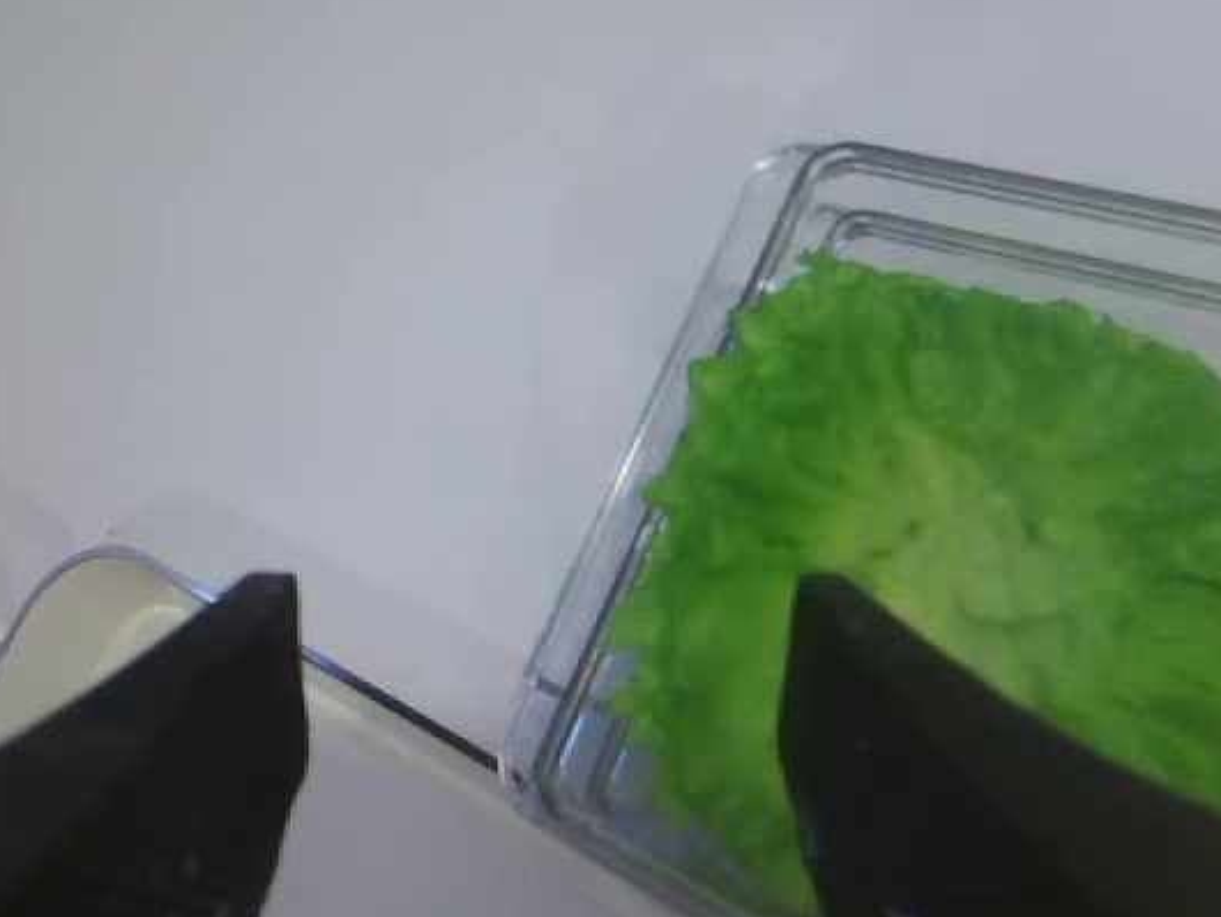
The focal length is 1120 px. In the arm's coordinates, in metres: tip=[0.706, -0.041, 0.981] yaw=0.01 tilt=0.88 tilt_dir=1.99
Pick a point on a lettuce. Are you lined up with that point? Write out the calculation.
Lettuce: pixel (957, 487)
Where the gripper would land if lowered straight down: (754, 751)
Error right in the image ≈ 0.037 m
Error up in the image ≈ 0.049 m
Image right, in the arm's axes = (cos(yaw), sin(yaw)) = (cos(0.01), sin(0.01)) = (1.000, 0.010)
Image up, in the arm's axes = (-sin(yaw), cos(yaw)) = (-0.010, 1.000)
Move = error right * image right + error up * image up = 0.037 * (1.000, 0.010) + 0.049 * (-0.010, 1.000) = (0.037, 0.049) m
Goal = tip + move = (0.706, -0.041) + (0.037, 0.049) = (0.743, 0.008) m
Length of the move = sqrt(0.037^2 + 0.049^2) = 0.061 m
Lined up (within 0.02 m)? 0.061 >= 0.02, so no
